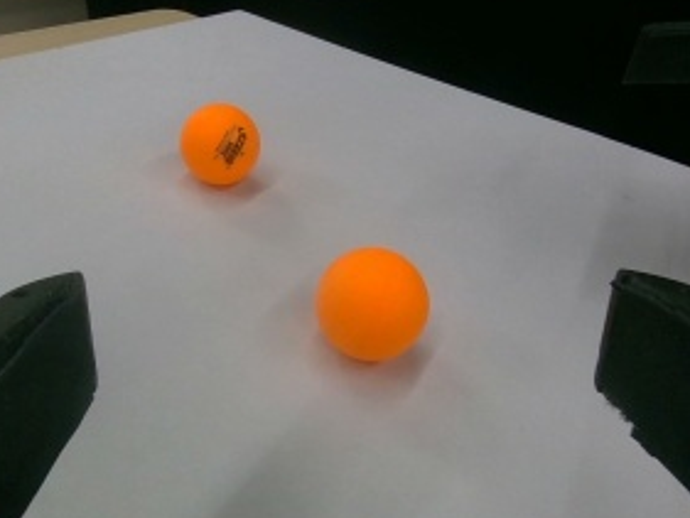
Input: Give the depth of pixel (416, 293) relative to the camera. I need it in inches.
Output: 7.1 in
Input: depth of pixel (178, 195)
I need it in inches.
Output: 10.2 in
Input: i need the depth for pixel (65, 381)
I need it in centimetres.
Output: 7.3 cm
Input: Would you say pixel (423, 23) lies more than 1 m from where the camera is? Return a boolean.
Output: False
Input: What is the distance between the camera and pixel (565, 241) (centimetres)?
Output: 28.9 cm
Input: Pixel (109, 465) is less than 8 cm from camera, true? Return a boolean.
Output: False
